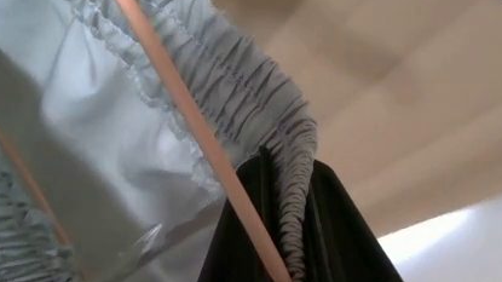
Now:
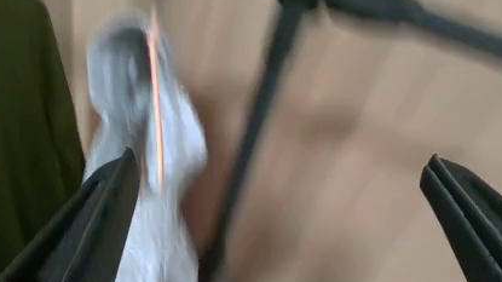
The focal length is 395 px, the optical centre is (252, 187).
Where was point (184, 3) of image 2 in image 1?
out of view
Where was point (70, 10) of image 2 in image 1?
out of view
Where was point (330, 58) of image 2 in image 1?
out of view
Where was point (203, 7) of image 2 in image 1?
out of view
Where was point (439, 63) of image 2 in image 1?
out of view
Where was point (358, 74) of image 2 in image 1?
out of view
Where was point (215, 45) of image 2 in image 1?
out of view
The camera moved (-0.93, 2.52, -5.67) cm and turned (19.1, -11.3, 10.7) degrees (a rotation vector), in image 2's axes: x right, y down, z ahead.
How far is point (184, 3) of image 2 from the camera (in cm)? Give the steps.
Same point in image 1: out of view, so can't triangulate
Depth ~ 47.3 cm
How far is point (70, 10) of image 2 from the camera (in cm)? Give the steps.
Same point in image 1: out of view, so can't triangulate
Depth ~ 48.4 cm
